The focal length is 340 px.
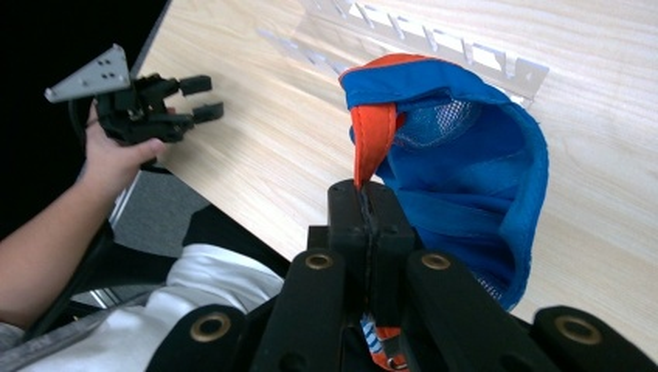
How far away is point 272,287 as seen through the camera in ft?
1.810

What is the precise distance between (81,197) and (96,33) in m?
0.914

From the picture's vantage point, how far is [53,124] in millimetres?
1136

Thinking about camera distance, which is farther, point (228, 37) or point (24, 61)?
point (24, 61)

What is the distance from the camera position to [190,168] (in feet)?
1.618

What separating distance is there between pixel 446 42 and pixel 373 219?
31.8 centimetres

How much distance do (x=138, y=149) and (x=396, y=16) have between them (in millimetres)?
325

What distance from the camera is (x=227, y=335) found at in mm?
54

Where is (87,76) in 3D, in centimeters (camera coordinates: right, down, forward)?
(-24.8, -11.3, 34.5)

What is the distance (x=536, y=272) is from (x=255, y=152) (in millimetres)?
346

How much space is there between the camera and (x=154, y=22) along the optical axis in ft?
3.836

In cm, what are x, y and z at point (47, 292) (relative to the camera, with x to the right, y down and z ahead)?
(-37.7, 14.3, 44.9)

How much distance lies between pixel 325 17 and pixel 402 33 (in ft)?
0.384

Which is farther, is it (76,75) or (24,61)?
(24,61)

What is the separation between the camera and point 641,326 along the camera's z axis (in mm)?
283

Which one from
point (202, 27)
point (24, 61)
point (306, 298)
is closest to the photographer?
point (306, 298)

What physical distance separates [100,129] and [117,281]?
335mm

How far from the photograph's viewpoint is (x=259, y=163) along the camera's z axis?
446 millimetres

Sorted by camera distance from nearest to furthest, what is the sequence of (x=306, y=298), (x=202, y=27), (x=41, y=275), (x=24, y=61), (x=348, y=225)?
(x=306, y=298)
(x=348, y=225)
(x=41, y=275)
(x=202, y=27)
(x=24, y=61)

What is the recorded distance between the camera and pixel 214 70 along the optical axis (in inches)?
19.35

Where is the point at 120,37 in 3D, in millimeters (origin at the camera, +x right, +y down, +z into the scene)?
(-696, -495, 1119)

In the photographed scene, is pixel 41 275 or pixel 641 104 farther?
pixel 41 275

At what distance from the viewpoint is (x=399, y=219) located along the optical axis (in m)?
0.084
